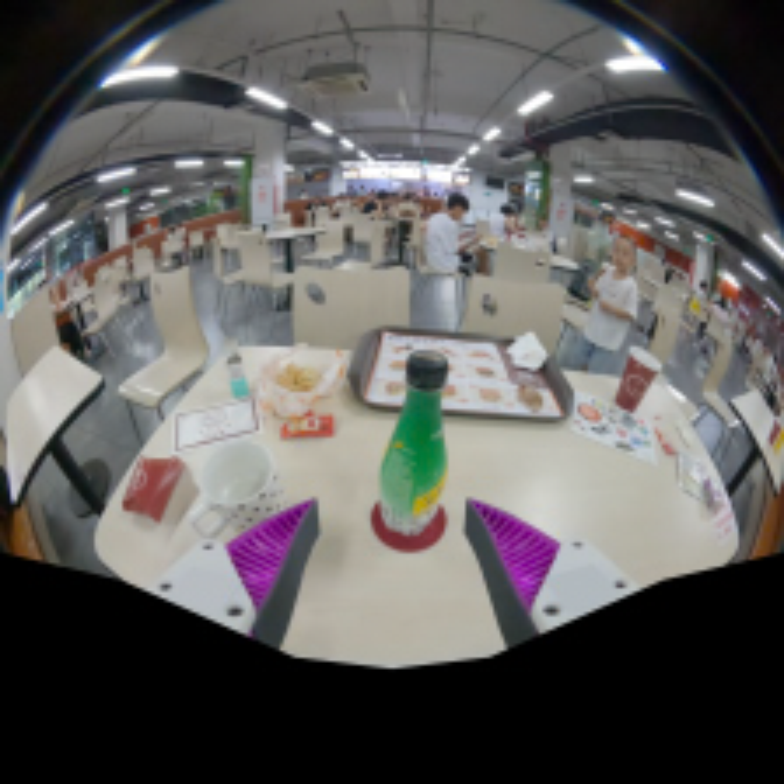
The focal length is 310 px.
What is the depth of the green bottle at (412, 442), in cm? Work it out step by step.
Actual span ≈ 4.1 cm
Opposite edges: (390, 442), (442, 442)
Span in pixels = 442 - 390 = 52 px
Distance from the camera = focal length · actual span / span in pixels = 310 · 4.1 / 52 = 24.4 cm
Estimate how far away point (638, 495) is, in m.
0.344
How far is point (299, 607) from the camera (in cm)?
24.1
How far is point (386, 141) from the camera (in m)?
5.204
